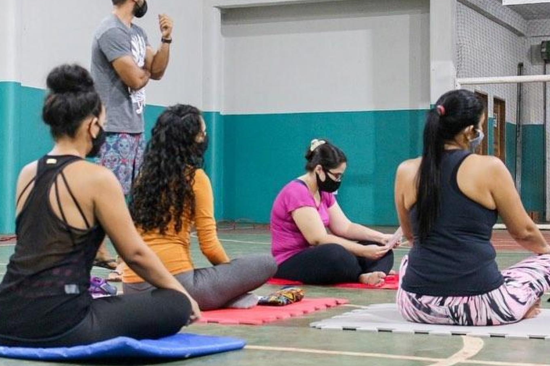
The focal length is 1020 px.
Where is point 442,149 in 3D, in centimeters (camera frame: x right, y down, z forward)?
(70, -14, 429)

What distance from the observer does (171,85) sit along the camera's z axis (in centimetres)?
1489

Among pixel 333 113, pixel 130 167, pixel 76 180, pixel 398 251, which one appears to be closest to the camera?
pixel 76 180

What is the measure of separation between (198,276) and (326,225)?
2.20 m

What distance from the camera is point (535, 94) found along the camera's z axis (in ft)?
61.2

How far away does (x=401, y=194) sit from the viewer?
4.47 meters

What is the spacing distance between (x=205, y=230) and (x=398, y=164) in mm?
10832

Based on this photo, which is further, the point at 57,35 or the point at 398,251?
the point at 57,35

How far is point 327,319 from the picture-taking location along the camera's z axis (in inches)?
183

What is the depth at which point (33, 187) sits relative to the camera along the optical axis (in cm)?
340

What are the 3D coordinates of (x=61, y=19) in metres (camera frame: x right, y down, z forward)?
(-2.62, -2.02, 12.50)

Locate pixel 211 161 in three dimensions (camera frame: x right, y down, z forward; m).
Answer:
(-0.98, -0.34, 15.75)

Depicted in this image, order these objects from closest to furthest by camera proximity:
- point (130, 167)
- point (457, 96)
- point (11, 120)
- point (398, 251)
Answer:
1. point (457, 96)
2. point (130, 167)
3. point (398, 251)
4. point (11, 120)

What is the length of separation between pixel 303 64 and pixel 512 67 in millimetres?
4398

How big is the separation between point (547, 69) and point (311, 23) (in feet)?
18.0

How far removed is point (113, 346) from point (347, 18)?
12.6 metres

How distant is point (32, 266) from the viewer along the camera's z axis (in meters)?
3.37

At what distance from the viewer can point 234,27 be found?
53.0 feet

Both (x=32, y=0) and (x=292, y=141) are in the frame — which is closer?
(x=32, y=0)

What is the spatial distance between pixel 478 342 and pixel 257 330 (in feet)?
3.07

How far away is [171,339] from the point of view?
3.75 meters

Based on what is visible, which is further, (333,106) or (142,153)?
(333,106)

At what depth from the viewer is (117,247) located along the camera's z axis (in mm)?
3450
